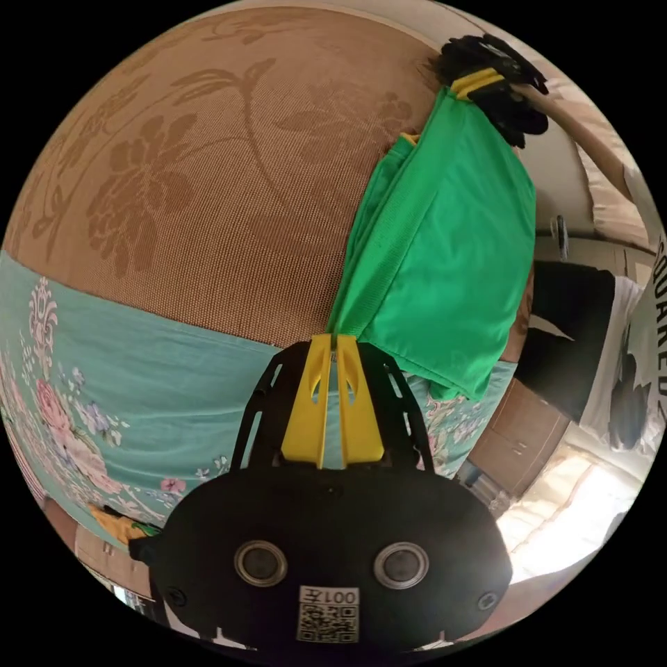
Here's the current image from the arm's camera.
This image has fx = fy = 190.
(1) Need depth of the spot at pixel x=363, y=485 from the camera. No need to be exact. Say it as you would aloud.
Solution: five centimetres
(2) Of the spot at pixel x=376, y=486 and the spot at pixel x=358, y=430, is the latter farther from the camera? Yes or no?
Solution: yes
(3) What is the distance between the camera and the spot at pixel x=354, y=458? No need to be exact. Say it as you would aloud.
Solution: six centimetres
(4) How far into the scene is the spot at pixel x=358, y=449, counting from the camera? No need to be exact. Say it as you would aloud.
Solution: six centimetres
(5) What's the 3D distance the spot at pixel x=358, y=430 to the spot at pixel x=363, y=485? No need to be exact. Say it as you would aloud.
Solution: two centimetres
